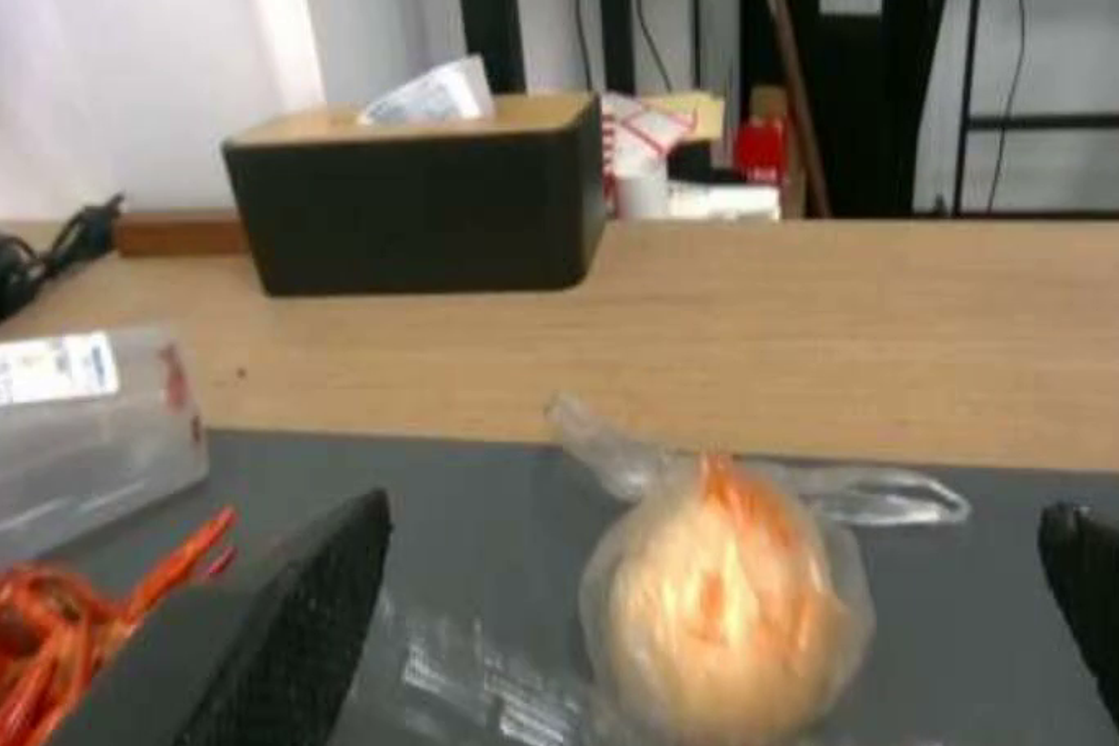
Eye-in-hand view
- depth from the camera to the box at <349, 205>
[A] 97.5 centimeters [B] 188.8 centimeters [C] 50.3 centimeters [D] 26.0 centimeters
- [C] 50.3 centimeters
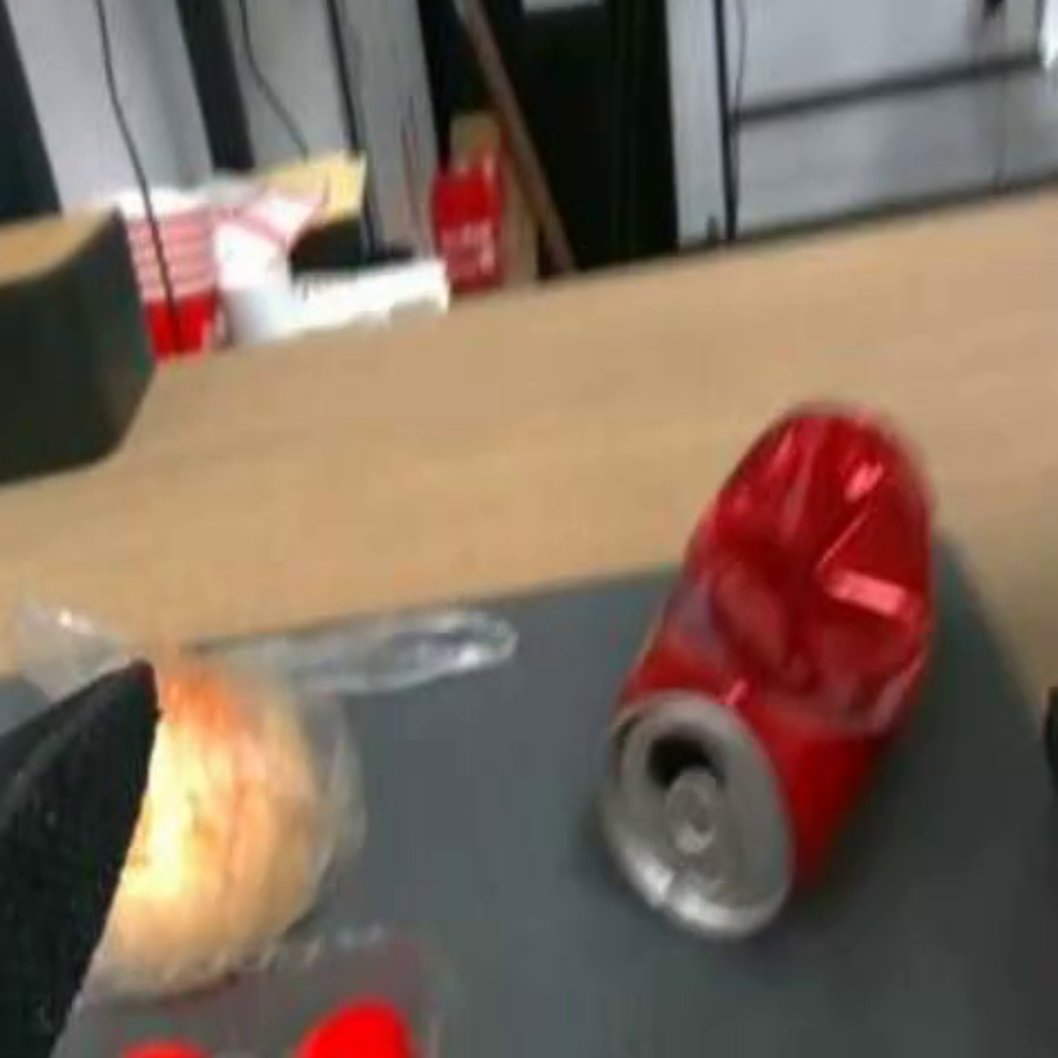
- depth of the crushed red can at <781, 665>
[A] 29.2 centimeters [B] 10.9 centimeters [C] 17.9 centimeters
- [A] 29.2 centimeters
